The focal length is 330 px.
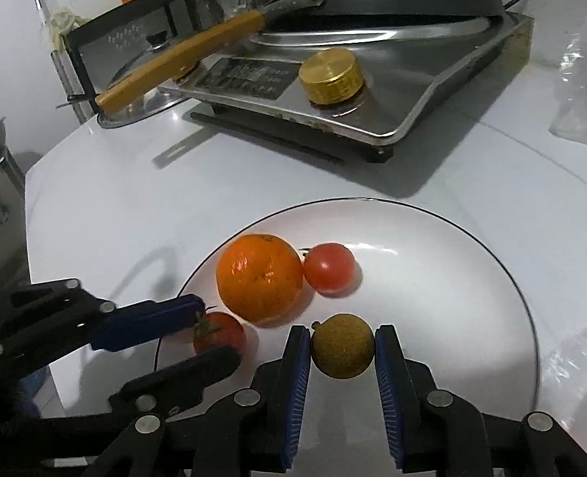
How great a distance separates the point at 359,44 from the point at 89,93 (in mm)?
803

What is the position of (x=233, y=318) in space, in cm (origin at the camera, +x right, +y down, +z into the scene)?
(-3.1, 4.0, 16.5)

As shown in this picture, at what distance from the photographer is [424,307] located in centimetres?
16.1

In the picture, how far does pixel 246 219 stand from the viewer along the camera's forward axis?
0.820ft

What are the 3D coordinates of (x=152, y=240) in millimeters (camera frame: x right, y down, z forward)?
(-118, 1, 261)

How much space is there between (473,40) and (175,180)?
309 mm

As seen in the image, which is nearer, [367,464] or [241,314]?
[367,464]

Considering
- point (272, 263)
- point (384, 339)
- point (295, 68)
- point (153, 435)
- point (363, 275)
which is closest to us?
point (153, 435)

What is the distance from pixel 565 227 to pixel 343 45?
23.2cm

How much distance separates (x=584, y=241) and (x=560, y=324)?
2.95 inches

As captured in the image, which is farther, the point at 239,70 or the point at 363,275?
the point at 239,70

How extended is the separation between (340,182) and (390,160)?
47 mm

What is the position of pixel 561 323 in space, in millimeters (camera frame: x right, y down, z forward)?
(148, 48, 138)

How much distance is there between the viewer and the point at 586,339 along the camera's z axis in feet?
0.399

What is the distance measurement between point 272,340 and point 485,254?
11.9 centimetres

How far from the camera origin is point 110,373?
18.3 cm

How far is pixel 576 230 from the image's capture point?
0.173 m

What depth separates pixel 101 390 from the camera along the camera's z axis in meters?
0.176

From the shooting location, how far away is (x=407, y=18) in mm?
254

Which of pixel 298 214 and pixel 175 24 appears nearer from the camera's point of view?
pixel 298 214

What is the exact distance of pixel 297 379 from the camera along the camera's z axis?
90 millimetres

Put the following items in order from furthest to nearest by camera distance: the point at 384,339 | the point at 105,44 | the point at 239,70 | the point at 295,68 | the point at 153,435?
the point at 105,44, the point at 239,70, the point at 295,68, the point at 384,339, the point at 153,435

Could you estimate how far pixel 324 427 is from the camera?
0.135 m
